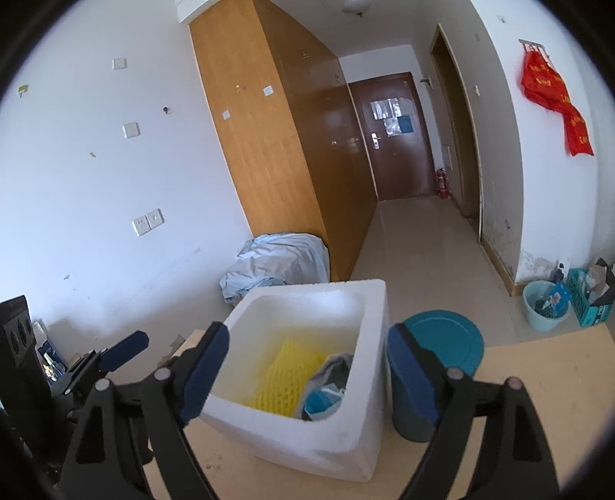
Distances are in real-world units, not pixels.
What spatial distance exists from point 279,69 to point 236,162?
2.398 feet

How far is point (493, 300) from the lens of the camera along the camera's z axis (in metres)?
1.20

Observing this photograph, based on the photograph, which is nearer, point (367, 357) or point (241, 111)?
point (367, 357)

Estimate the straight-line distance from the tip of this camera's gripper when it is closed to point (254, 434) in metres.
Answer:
0.09

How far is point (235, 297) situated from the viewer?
4.535 ft

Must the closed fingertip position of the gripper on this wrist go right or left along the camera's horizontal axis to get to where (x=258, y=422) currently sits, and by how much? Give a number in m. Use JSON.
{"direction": "left", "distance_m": 0.035}

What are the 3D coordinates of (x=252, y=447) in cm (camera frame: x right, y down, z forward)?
(-5.8, 19.3, 18.5)

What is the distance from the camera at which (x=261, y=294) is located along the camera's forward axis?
0.29 metres

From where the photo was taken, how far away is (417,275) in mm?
1725

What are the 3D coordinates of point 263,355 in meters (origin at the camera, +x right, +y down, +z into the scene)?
(-0.056, 0.117, 0.277)

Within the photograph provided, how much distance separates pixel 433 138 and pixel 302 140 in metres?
2.77

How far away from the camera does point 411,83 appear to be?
8.427ft

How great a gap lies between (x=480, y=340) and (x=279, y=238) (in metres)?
1.55

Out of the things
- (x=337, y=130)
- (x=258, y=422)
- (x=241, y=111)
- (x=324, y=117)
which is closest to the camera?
(x=258, y=422)

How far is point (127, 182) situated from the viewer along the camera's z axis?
886mm

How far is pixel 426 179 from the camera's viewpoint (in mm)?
3289

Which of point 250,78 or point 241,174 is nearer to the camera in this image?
point 250,78

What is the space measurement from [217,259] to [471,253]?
6.744 feet

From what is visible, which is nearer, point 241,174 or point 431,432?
point 431,432

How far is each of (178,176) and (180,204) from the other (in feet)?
0.56

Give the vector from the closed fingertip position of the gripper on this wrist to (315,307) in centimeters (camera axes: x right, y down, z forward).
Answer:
(0.8, 1.7, 14.3)

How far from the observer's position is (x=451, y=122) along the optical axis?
1.93 metres

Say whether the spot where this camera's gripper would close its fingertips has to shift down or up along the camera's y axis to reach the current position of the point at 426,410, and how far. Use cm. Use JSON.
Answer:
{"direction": "down", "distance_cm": 1.8}

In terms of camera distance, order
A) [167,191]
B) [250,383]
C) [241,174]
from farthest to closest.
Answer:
[241,174] → [167,191] → [250,383]

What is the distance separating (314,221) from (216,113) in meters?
1.08

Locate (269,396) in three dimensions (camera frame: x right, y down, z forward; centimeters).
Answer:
(-4.3, 14.9, 22.9)

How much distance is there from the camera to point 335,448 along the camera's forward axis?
0.349 feet
